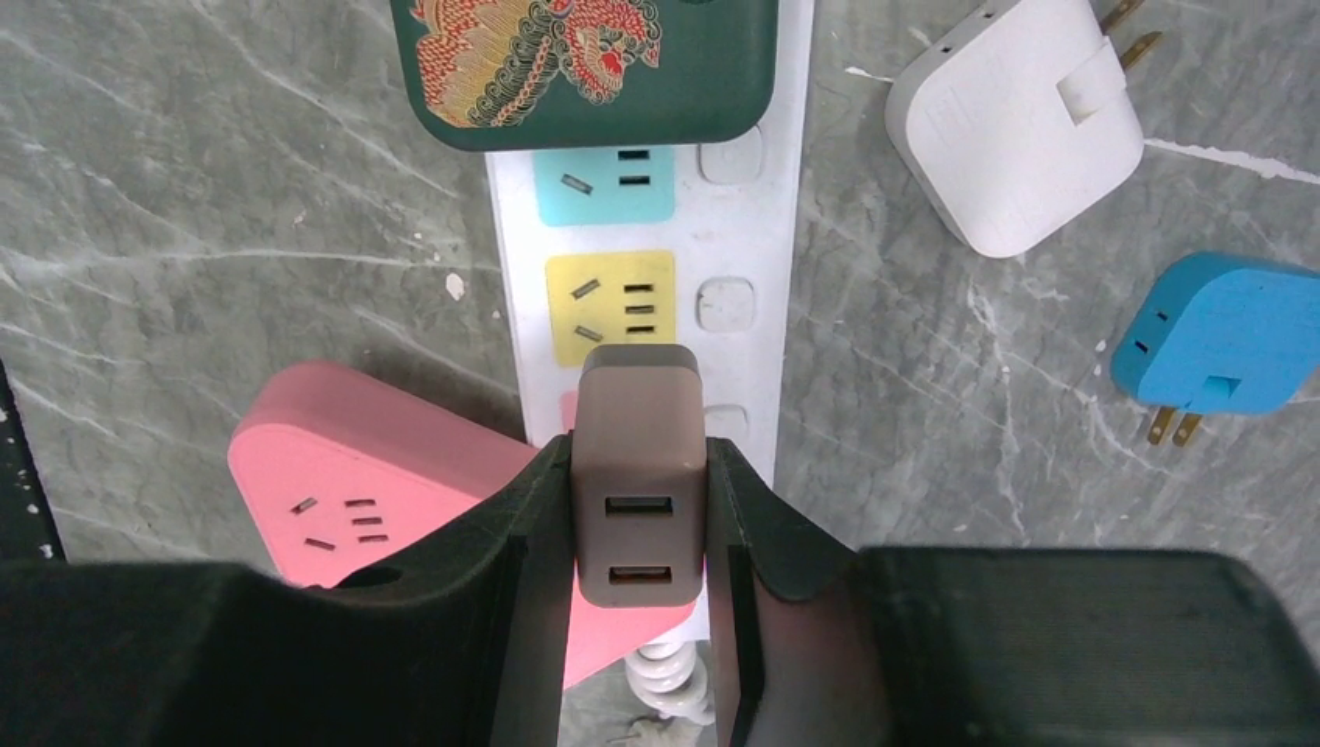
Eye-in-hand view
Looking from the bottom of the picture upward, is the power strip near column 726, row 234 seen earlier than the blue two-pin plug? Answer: No.
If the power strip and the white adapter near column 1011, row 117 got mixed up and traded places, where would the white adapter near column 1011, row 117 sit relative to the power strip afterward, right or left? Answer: Left.
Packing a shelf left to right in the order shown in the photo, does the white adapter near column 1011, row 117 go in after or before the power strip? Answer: After.
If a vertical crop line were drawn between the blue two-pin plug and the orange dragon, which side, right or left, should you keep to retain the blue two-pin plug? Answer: Right.
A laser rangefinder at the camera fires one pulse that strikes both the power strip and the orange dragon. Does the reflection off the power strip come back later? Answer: Yes.
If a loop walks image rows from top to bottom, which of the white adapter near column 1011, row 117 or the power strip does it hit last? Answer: The power strip.
